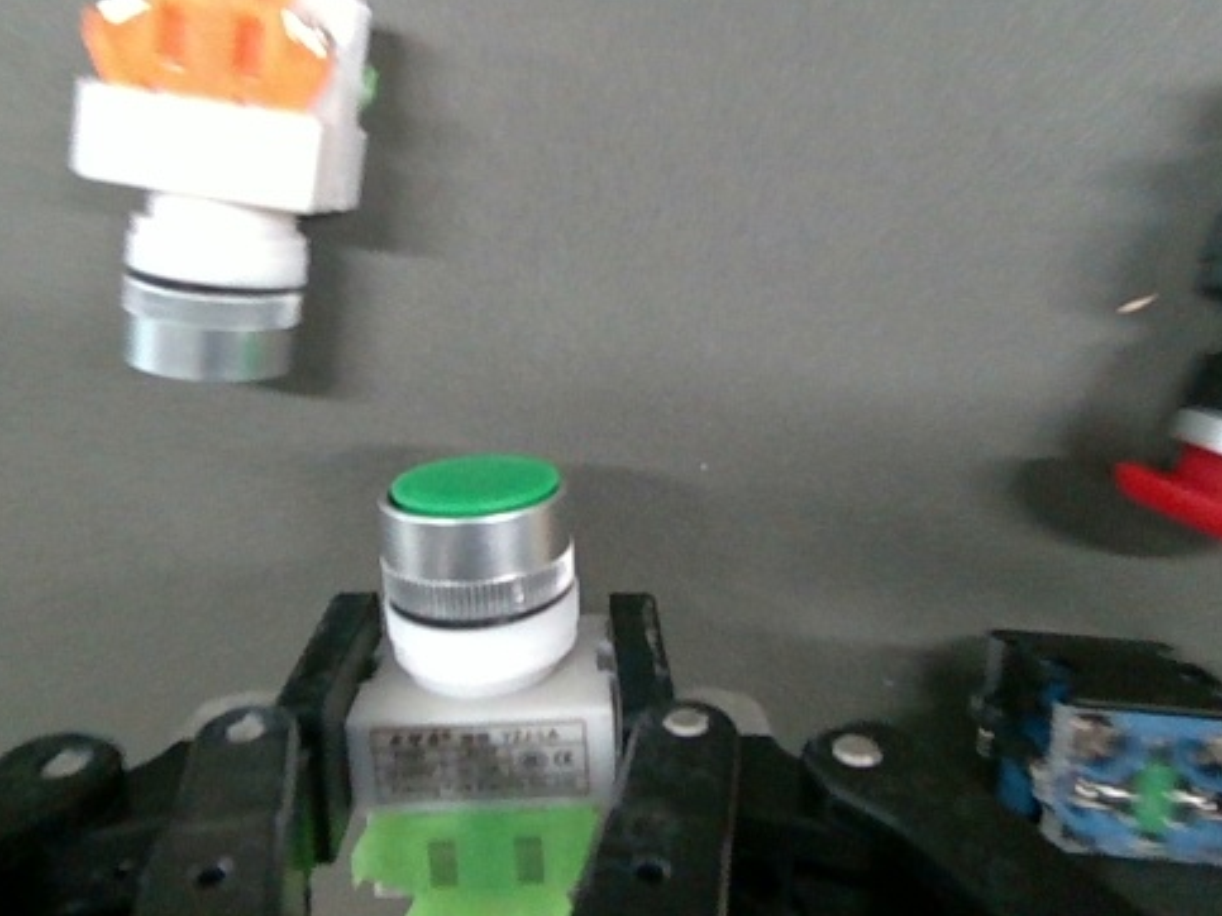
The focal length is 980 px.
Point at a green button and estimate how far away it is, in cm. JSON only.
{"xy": [474, 487], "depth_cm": 13.9}
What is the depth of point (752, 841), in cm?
10.5
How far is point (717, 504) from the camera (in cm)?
17.9
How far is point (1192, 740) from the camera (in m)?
0.153
